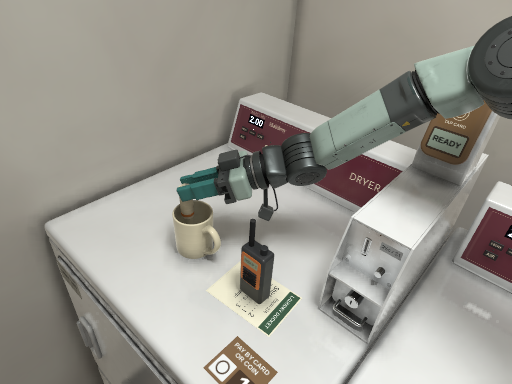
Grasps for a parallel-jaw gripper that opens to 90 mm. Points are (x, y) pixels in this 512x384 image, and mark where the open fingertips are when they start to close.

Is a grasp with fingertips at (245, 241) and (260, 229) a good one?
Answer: Yes

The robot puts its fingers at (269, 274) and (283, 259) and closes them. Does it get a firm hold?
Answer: No

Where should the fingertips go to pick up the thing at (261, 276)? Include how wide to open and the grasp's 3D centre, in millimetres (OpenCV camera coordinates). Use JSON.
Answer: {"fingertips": [[243, 228], [279, 248]], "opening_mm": 73, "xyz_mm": [8, 76, 587]}

